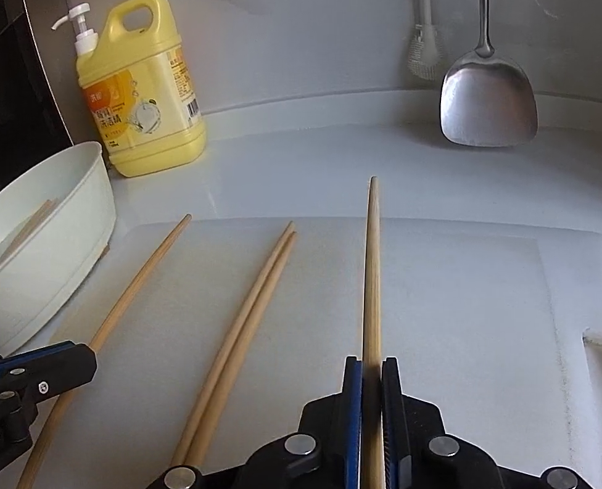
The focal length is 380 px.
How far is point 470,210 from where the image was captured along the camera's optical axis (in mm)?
258

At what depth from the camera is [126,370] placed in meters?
0.20

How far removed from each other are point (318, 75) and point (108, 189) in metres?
0.26

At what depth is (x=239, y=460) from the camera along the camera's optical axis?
145 millimetres

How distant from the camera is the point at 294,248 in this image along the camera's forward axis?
0.25 metres

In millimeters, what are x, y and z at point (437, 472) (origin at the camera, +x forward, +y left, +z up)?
(62, -26, -46)

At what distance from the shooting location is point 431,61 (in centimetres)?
35.2

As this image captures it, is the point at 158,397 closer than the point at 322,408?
No

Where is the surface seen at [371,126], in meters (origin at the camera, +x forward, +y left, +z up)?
(0.412, -0.076, 0.135)

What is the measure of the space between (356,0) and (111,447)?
0.44 metres

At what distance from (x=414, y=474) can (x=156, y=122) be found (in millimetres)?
437

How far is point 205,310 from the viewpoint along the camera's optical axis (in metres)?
0.23

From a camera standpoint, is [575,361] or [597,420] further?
[575,361]

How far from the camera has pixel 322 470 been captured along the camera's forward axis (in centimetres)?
6.7

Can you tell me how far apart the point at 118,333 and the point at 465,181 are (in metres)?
0.29

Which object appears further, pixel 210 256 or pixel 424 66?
pixel 424 66

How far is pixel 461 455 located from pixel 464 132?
32.3 cm

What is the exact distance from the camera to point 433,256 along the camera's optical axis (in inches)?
8.49

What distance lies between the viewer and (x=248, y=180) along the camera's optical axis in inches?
14.42

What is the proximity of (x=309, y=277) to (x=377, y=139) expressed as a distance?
216 mm

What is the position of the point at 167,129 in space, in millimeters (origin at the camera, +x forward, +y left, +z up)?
(413, 159, 136)

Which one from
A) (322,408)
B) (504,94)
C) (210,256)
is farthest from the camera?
(504,94)

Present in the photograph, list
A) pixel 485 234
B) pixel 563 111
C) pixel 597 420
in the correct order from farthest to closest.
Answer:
pixel 563 111, pixel 485 234, pixel 597 420
